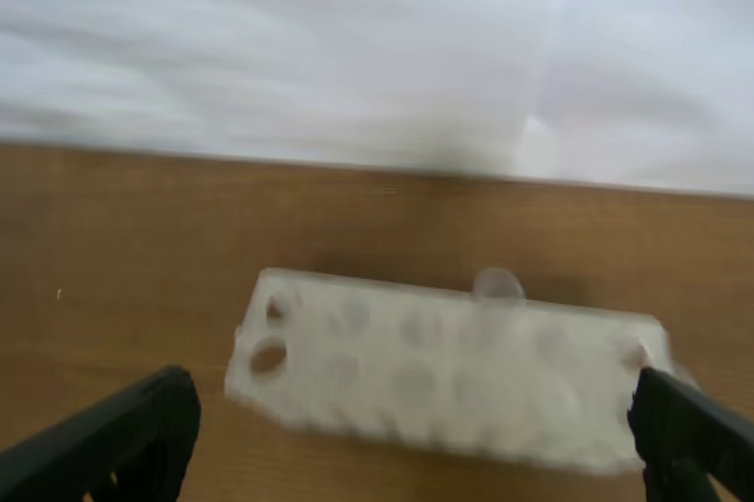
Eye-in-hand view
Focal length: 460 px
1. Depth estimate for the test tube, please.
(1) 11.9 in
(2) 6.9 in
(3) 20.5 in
(1) 11.9 in
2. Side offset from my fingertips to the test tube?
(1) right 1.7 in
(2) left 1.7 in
(1) right 1.7 in
